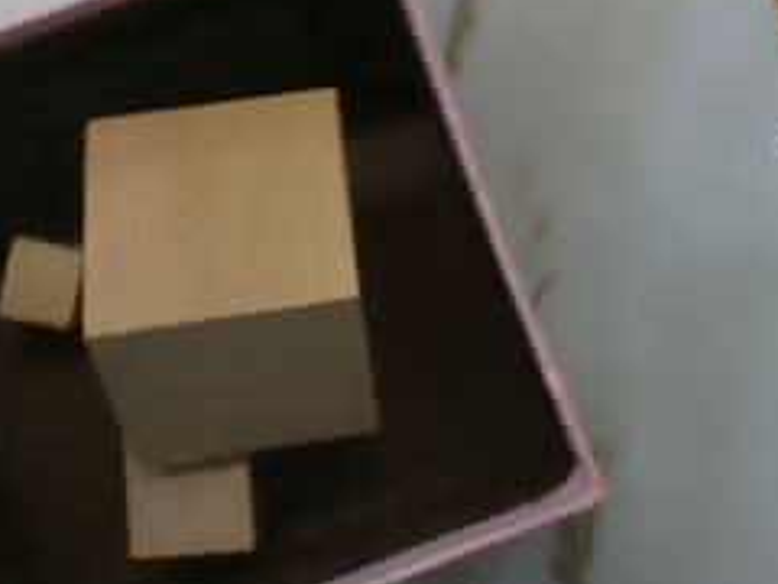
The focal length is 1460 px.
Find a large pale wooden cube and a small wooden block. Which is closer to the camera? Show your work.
Large pale wooden cube: at (225, 316), depth ~ 30.8 cm
Small wooden block: at (43, 267), depth ~ 36.8 cm
Depths: 30.8 < 36.8
Closer to the camera: large pale wooden cube
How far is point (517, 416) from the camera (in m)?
0.387
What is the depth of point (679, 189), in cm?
39.0
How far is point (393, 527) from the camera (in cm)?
38.6
